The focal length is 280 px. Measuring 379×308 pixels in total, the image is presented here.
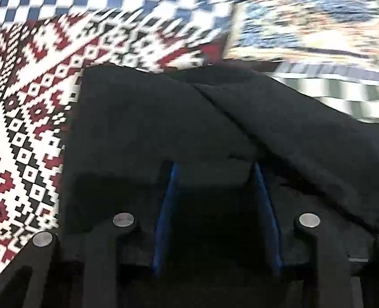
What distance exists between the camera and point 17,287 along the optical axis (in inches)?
2.33

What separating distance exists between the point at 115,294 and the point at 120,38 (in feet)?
0.584

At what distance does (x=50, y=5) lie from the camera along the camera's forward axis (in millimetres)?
182

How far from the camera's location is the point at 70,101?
183 millimetres

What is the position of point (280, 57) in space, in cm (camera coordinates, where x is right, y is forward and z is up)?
(6.0, 16.8, 6.4)

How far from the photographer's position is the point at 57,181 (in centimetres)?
16.5

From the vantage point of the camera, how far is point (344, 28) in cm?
16.3

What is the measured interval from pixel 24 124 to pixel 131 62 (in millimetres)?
93

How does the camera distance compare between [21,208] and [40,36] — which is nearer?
[21,208]

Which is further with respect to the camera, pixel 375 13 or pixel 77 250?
pixel 375 13

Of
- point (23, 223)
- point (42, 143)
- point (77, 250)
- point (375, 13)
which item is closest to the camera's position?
point (77, 250)

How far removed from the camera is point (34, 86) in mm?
183

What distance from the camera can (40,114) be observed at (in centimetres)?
17.8

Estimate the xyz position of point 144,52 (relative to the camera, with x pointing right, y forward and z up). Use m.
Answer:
(-0.033, 0.187, 0.072)

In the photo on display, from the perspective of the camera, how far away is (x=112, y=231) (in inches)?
3.11

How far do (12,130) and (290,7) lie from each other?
23.6 cm

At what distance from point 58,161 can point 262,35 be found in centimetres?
16.6

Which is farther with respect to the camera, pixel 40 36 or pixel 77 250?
pixel 40 36

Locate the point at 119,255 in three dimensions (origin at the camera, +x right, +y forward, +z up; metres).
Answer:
(-0.020, 0.073, -0.029)

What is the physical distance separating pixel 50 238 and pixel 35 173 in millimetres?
108

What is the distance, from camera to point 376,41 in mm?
158

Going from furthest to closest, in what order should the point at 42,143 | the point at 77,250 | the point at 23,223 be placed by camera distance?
the point at 42,143, the point at 23,223, the point at 77,250

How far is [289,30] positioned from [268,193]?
0.439ft
